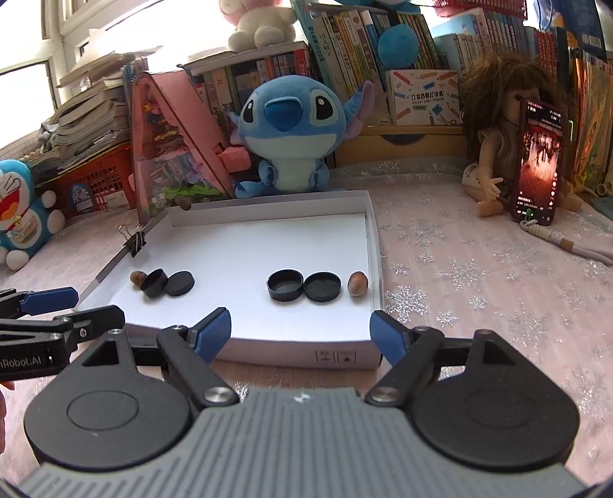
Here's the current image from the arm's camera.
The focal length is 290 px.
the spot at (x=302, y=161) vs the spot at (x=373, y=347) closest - The spot at (x=373, y=347).
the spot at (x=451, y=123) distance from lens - 410 millimetres.
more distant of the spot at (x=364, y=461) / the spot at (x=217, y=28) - The spot at (x=217, y=28).
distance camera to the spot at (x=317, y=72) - 427 millimetres.
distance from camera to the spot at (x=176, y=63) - 497 millimetres.
